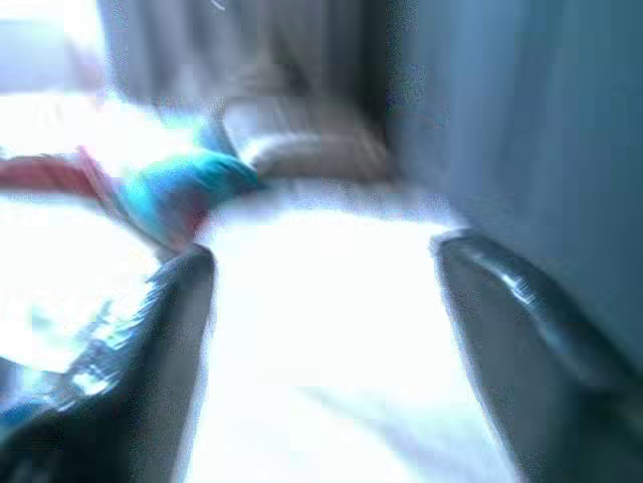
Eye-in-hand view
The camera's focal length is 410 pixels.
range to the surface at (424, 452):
22.2 centimeters
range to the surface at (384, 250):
43.1 centimeters
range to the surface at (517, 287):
6.9 centimeters
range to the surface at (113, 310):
6.5 centimeters
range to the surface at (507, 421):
7.2 centimeters
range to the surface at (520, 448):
6.9 centimeters
